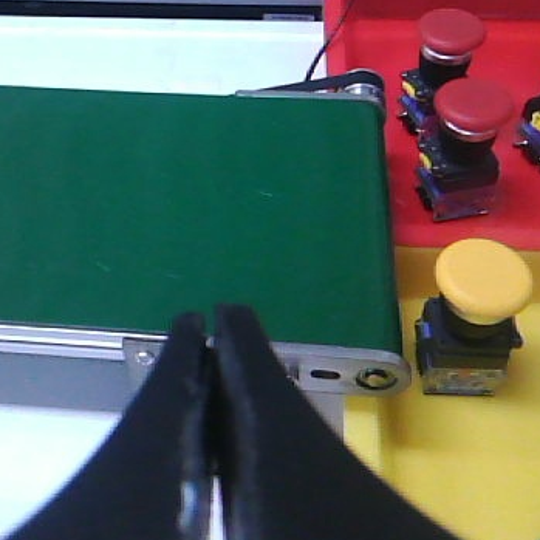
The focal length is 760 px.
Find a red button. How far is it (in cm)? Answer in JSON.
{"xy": [449, 31], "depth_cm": 42.3}
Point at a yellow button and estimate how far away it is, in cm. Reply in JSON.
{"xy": [483, 279], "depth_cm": 30.5}
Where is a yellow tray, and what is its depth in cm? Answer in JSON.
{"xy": [500, 469], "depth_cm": 32.7}
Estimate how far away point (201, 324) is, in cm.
10.9
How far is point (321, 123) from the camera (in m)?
0.389
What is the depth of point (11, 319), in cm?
31.2
